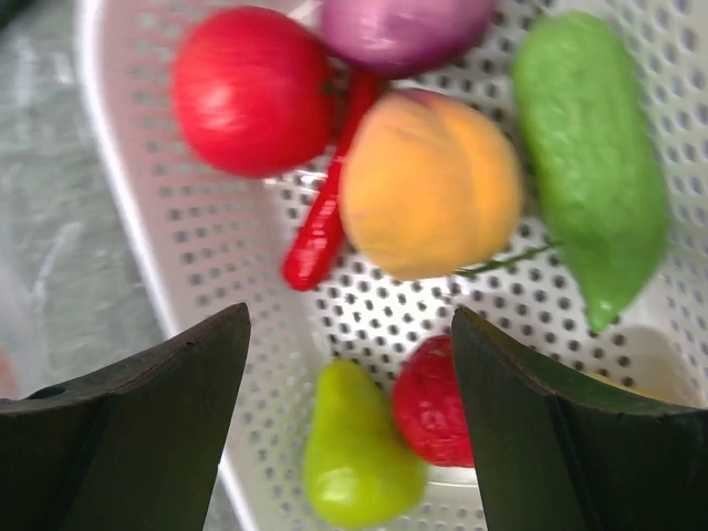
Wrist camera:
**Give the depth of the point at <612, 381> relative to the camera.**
225 mm

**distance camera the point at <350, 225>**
185 mm

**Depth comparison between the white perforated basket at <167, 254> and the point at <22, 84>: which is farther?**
the point at <22, 84>

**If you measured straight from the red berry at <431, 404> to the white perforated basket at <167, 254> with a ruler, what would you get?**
145 mm

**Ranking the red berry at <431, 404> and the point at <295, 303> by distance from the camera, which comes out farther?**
the point at <295, 303>

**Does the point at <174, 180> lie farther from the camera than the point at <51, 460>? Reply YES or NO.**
YES

